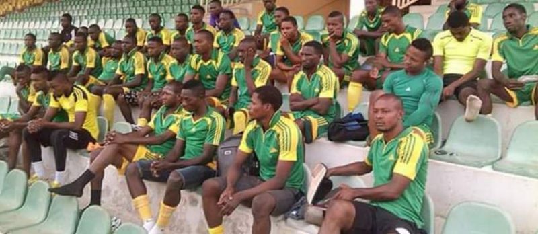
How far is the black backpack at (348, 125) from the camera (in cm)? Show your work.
Edge pixels: (328, 128), (368, 128)
Physical span ≈ 30.4 cm
Span in pixels = 368 − 328 = 40 px
Focal length ≈ 550 px
Depth = focal length × physical span ÷ span in pixels = 550 × 30.4 ÷ 40 = 418.0 cm
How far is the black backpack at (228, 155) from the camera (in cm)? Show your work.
Edge pixels: (217, 160), (258, 161)
Physical span ≈ 28.2 cm
Span in pixels = √((258 − 217)² + (161 − 160)²) = 41 px
Depth = focal length × physical span ÷ span in pixels = 550 × 28.2 ÷ 41 = 378.3 cm
